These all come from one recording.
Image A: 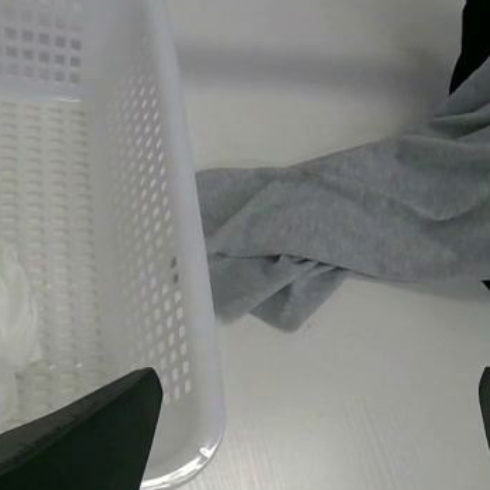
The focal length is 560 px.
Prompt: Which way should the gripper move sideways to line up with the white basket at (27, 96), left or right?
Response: Left.

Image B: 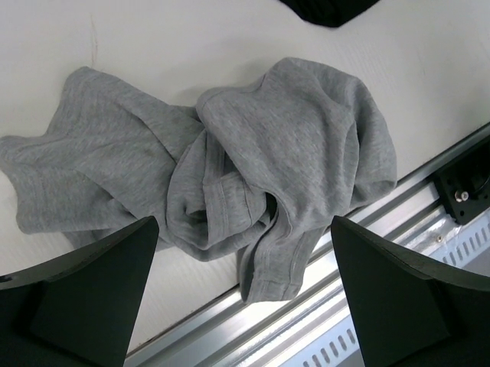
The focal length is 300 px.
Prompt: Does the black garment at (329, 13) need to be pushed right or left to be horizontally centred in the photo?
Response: Left.

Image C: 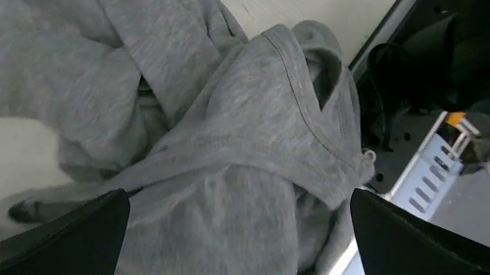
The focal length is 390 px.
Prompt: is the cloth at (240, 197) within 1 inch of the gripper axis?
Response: Nope.

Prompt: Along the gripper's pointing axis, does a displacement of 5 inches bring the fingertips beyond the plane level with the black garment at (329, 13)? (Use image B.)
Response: Nope.

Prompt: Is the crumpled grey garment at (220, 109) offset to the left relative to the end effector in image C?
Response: Yep.

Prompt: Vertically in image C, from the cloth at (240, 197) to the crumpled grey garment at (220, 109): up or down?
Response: Up.

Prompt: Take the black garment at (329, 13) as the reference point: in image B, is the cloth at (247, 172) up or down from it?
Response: Down.

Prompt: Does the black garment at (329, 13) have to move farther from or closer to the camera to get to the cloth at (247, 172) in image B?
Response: Closer.

